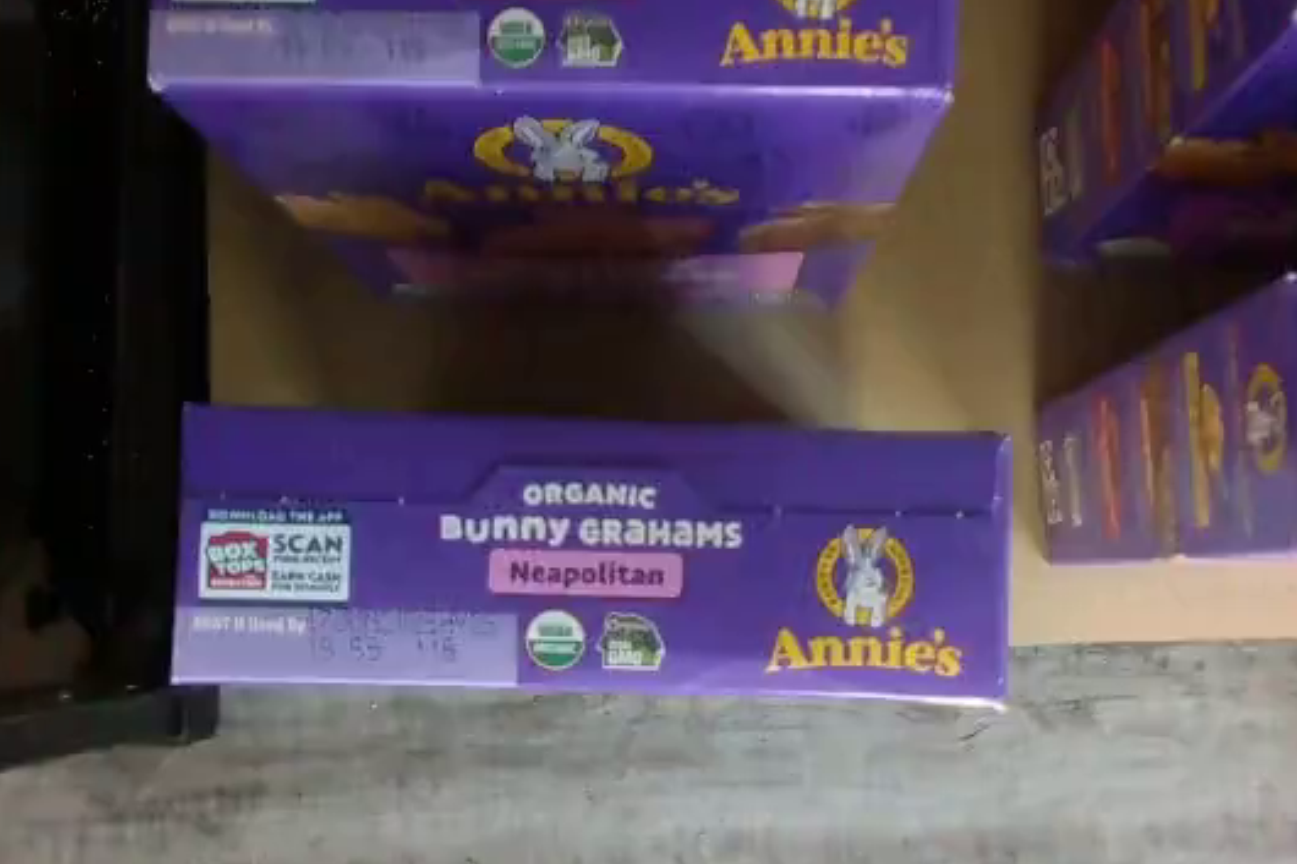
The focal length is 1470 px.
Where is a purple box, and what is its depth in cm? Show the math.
Pixel: (363, 549)
Opposite edges: (182, 544), (1006, 565)
Span in pixels = sqrt((1006 - 182)**2 + (565 - 544)**2) = 824 px
True span ~ 13.5 cm
Depth = focal length * true span / span in pixels = 1470 * 13.5 / 824 = 24.1 cm
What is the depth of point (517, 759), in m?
0.509
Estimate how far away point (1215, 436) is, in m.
0.283
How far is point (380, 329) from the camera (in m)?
0.451
